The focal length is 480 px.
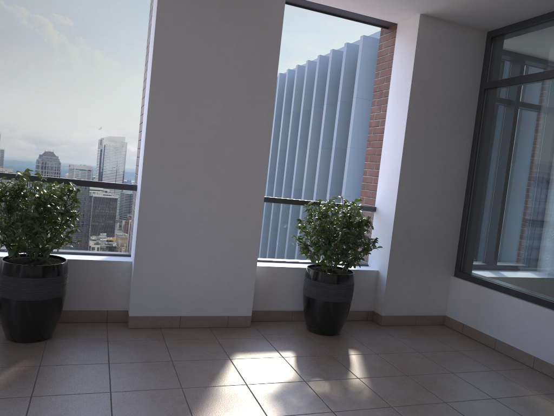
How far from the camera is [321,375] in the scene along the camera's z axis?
10.7 feet

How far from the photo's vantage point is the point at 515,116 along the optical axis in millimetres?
4267

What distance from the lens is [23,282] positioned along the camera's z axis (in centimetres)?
313

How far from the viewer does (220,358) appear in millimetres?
3342

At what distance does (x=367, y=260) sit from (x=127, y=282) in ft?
7.64

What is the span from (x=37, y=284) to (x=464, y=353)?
11.0ft

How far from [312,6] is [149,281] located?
2874 millimetres

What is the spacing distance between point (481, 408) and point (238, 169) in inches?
95.0

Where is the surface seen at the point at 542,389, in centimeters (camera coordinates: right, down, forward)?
(189, 130, 342)

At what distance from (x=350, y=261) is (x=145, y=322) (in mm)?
1740

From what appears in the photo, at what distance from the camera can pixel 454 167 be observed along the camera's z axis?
15.3 ft

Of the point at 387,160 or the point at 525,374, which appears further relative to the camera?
the point at 387,160

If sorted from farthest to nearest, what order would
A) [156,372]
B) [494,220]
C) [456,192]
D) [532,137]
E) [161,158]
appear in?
[456,192] > [494,220] > [532,137] > [161,158] > [156,372]

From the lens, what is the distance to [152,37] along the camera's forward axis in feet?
12.2

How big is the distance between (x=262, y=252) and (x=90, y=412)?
2.22 metres

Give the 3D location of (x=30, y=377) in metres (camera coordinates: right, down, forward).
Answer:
(-1.42, 0.98, 2.77)

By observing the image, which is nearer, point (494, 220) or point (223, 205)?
point (223, 205)

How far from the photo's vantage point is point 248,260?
4.02 m

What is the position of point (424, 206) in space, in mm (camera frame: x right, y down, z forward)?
(1409, -18, 4585)

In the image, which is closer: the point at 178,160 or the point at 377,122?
the point at 178,160

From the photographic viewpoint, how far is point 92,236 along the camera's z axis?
390 centimetres

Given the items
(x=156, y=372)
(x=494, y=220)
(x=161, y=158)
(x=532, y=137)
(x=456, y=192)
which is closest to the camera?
(x=156, y=372)

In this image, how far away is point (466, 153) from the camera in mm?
4696
